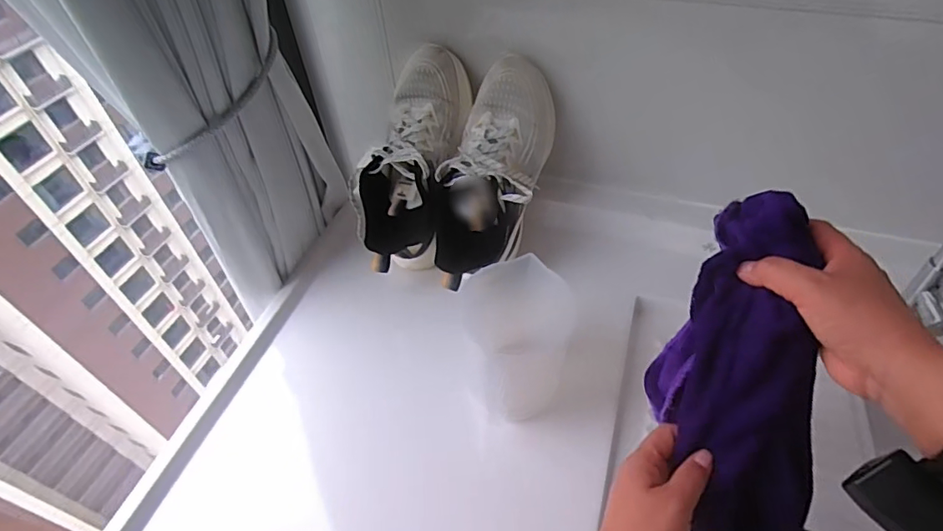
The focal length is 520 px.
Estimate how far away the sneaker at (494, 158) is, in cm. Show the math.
Edge pixels: (528, 58), (450, 290)
Real span across the line of sight ~ 29.9 cm
Span in pixels = sqrt((528 - 450)**2 + (290 - 58)**2) = 245 px
Distance from the camera = focal length * real span / span in pixels = 520 * 29.9 / 245 = 63.5 cm
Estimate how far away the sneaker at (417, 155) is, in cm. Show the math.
Edge pixels: (436, 44), (381, 273)
Real span across the line of sight ~ 29.5 cm
Span in pixels = sqrt((436 - 381)**2 + (273 - 44)**2) = 236 px
Distance from the camera = focal length * real span / span in pixels = 520 * 29.5 / 236 = 65.0 cm
